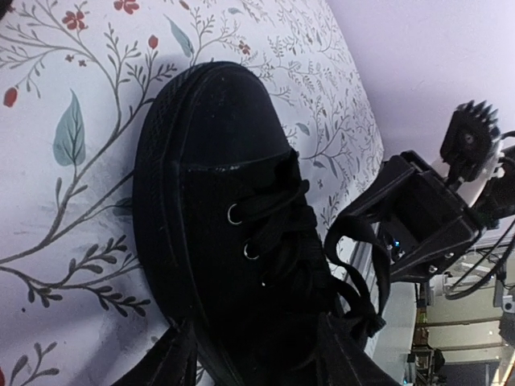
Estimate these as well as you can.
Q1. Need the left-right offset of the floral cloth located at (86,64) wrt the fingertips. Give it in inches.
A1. Around 3.0 in to the left.

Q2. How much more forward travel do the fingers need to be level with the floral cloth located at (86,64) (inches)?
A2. 1.9 in ahead.

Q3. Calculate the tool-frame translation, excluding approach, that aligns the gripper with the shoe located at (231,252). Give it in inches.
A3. Go 0.4 in to the left and 0.8 in up.

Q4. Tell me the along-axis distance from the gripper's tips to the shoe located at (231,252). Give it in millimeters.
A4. It's 20 mm.

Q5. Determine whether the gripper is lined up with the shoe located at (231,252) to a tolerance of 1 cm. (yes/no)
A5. no

